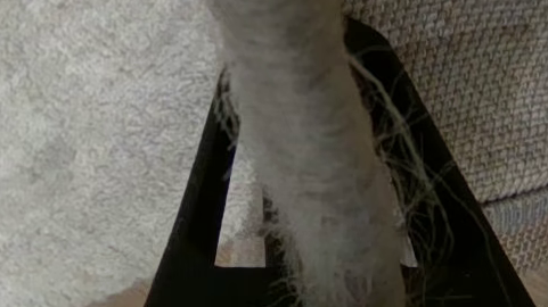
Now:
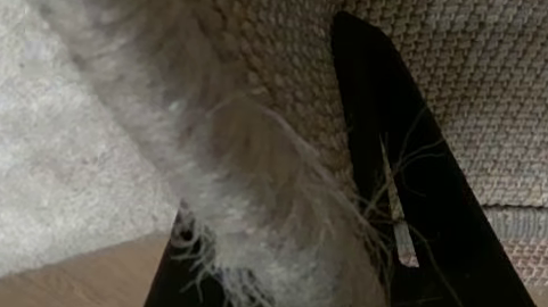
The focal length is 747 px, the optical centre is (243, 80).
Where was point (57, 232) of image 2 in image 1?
out of view
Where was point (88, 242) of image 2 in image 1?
out of view
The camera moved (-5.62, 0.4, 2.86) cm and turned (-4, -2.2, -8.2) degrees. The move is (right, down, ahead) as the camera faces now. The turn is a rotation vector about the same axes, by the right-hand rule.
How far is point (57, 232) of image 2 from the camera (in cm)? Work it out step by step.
Match in image 1: out of view, so can't triangulate
Depth by eye ~ 50.3 cm
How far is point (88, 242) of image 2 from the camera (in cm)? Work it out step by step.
Match in image 1: out of view, so can't triangulate
Depth by eye ~ 50.7 cm
